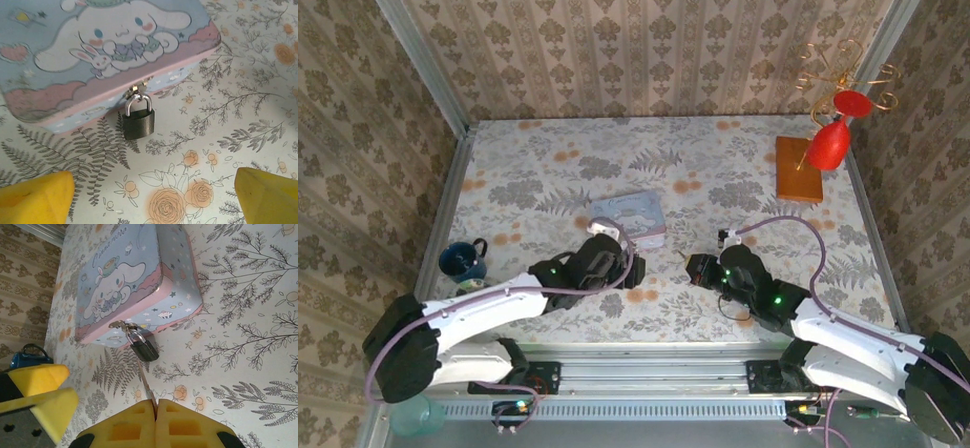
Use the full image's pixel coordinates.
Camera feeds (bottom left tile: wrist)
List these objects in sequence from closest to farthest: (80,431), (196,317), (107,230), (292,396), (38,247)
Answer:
(292,396)
(196,317)
(80,431)
(107,230)
(38,247)

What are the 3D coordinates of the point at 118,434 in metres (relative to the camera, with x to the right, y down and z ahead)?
(-0.011, 0.037, 0.074)

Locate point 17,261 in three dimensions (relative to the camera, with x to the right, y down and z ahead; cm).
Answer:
(-45.6, -26.0, 68.9)

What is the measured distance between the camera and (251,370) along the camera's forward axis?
17.6 cm

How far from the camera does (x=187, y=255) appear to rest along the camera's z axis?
23.9 cm

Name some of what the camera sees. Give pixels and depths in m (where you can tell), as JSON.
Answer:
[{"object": "padlock", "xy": [143, 350], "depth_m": 0.245}, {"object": "key", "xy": [146, 384]}]

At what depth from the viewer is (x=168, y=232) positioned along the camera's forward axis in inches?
8.57

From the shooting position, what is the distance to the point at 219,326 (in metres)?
0.208

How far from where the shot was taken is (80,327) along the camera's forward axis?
11.12 inches

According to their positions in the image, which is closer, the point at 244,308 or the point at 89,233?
the point at 244,308

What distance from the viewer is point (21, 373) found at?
229mm

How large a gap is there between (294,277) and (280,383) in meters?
0.090

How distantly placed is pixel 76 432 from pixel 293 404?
367 mm

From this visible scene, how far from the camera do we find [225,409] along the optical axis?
0.610ft

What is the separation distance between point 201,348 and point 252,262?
0.103 metres

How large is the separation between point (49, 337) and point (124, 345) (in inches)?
16.05

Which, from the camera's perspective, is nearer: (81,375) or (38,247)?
(81,375)

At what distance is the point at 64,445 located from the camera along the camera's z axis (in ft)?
1.323
